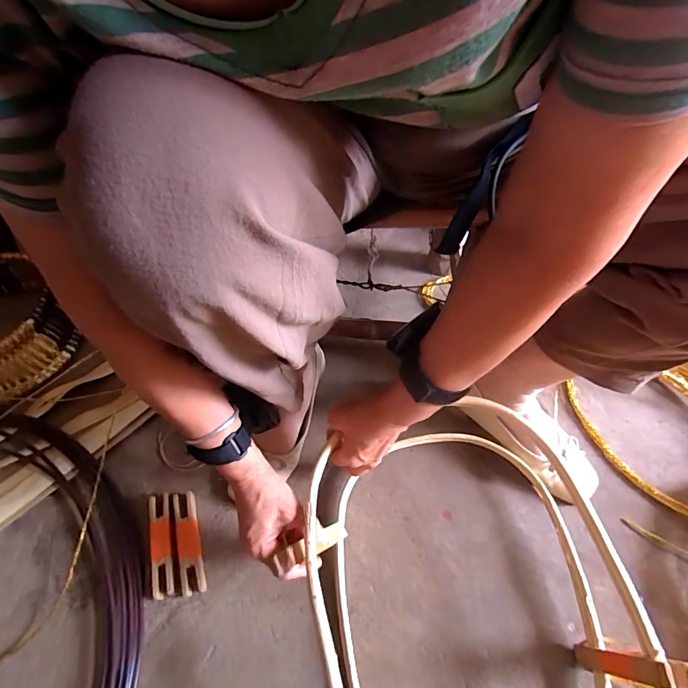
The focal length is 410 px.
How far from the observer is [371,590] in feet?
1.575

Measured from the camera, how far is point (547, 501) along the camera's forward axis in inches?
19.80

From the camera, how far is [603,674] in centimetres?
40.4

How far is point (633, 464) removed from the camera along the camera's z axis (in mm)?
564

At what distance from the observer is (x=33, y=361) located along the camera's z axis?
64.7cm

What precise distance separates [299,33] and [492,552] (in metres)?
0.546

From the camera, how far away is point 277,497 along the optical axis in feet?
1.342

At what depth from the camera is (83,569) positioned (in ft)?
1.649

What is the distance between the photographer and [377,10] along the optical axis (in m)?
0.140

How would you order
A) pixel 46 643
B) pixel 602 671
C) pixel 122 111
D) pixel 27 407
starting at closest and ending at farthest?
1. pixel 122 111
2. pixel 602 671
3. pixel 46 643
4. pixel 27 407

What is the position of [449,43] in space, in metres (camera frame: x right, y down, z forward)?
(0.036, -0.102, 0.139)

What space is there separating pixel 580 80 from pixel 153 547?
58.0cm

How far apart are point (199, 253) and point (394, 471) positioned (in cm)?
47.1

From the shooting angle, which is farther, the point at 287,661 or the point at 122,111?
the point at 287,661

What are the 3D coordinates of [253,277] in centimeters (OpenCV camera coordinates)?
(-4.2, -3.1, 18.9)

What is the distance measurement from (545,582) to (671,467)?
255 mm

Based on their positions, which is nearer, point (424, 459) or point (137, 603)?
point (137, 603)

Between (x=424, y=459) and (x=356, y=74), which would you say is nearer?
(x=356, y=74)

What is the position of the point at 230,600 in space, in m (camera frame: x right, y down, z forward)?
(-0.132, 0.300, 0.476)

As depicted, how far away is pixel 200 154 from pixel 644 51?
0.544ft

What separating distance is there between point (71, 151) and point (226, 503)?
1.611 feet

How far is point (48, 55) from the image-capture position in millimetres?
180

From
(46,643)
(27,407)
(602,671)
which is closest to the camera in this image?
(602,671)
